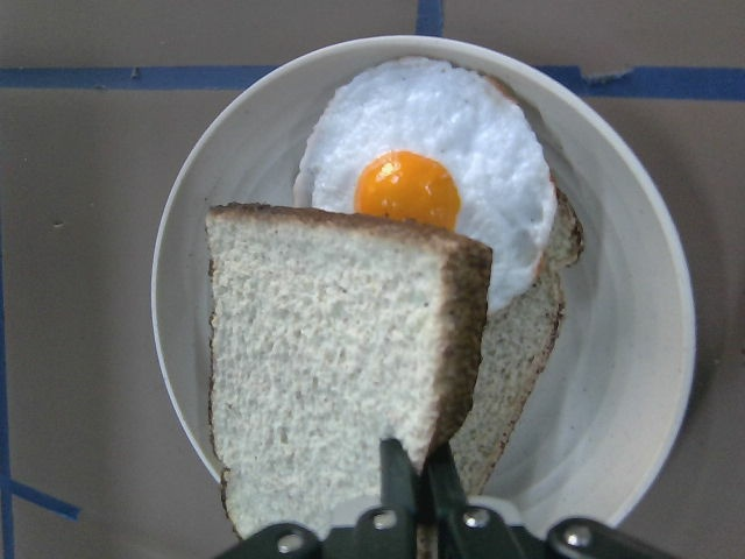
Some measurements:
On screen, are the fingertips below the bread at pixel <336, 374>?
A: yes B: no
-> A
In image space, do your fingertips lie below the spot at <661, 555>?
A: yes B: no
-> B
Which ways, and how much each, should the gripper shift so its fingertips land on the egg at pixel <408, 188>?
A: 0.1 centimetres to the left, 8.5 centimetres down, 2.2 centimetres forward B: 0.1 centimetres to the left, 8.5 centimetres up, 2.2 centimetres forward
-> B
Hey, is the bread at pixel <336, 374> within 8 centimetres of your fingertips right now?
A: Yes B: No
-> A
